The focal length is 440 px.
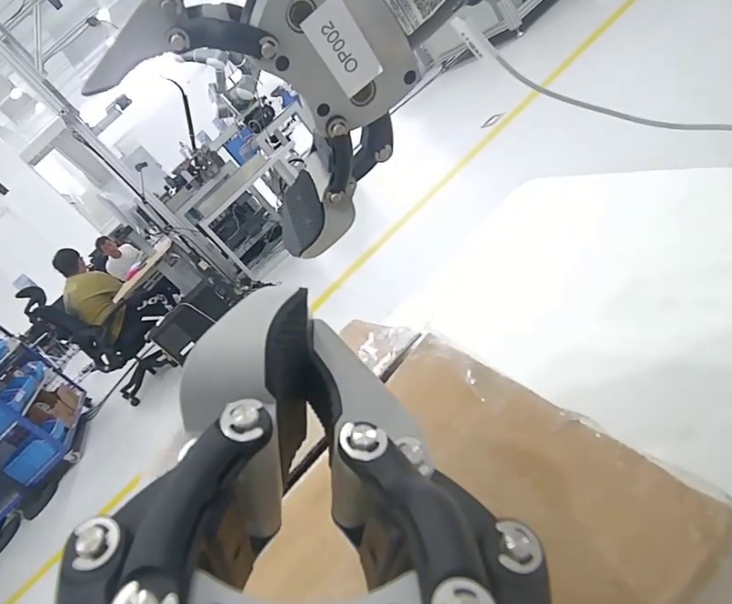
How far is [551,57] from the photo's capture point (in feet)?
9.614

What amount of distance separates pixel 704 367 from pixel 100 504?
284.7 cm

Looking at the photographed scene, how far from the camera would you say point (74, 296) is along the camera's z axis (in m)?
2.885

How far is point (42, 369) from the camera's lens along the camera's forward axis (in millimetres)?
3523

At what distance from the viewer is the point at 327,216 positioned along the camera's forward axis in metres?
0.226

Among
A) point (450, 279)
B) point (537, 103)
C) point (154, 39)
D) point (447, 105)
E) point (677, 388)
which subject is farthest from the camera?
point (447, 105)

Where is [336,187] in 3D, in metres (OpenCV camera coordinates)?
(-0.015, -0.057, 0.219)

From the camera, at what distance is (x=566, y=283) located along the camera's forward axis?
0.461m

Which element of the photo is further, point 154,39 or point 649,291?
point 649,291

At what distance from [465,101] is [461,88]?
1.335 feet

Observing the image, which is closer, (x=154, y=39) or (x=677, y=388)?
(x=154, y=39)

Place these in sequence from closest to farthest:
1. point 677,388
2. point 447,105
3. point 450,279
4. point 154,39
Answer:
point 154,39 → point 677,388 → point 450,279 → point 447,105

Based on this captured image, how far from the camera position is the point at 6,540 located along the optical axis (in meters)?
2.629

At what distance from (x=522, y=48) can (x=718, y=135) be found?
2.372 m

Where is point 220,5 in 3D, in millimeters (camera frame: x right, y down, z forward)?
(-56, -115, 164)

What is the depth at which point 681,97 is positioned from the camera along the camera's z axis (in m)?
1.815

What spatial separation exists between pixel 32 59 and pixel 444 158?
3.015 metres

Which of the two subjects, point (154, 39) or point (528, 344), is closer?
point (154, 39)

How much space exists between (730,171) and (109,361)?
11.798ft

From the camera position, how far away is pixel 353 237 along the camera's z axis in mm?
2864

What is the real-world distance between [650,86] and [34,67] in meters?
3.752

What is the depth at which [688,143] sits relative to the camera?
5.228 ft

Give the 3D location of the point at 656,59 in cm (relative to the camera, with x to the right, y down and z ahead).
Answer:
(134.8, -112.4, 214.0)
